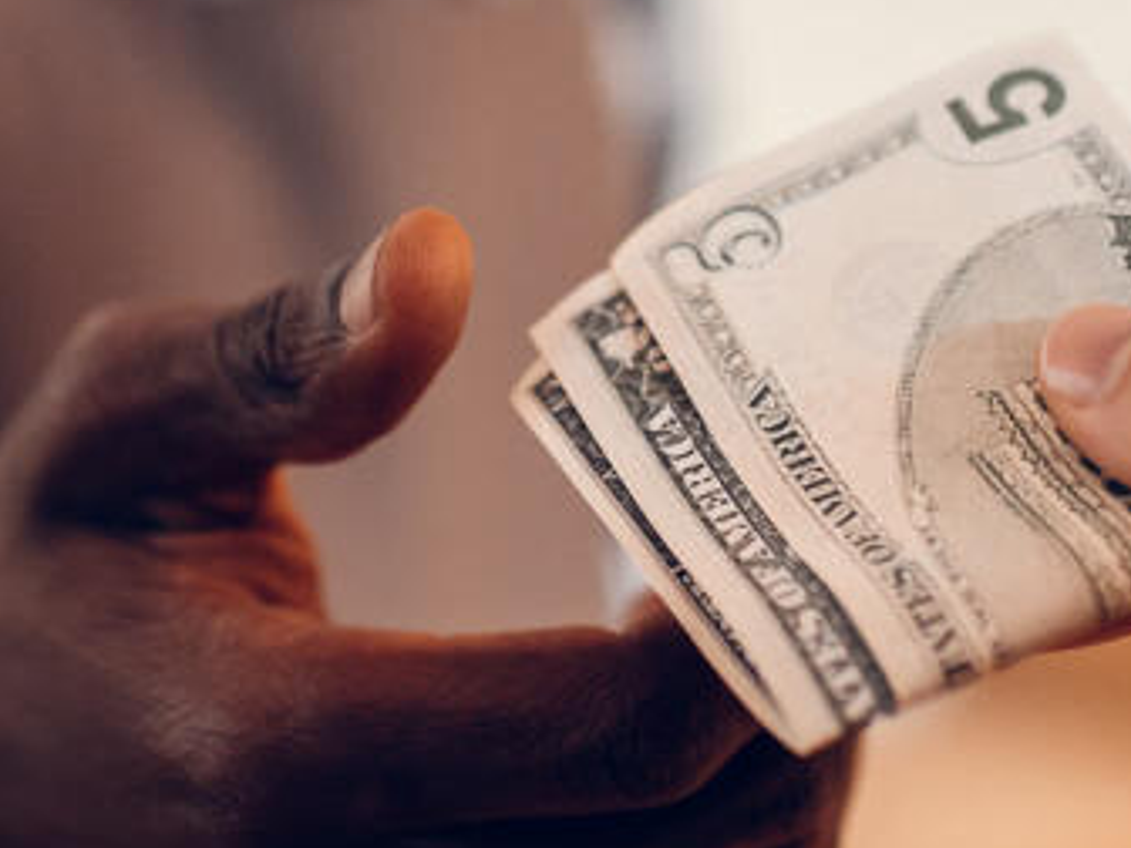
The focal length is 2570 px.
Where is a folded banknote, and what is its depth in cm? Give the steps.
Position in the image: (886, 392)
Endpoints: (678, 614), (1129, 129)
Size in the image = sqrt((1129 - 678)^2 + (614 - 129)^2) = 662 px
Real size ≈ 8.8 cm
Distance = focal length * real size / size in the image = 2570 * 8.8 / 662 = 34.2 cm
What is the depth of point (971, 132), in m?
0.362
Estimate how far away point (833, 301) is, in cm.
34.9
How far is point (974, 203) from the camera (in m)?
0.356
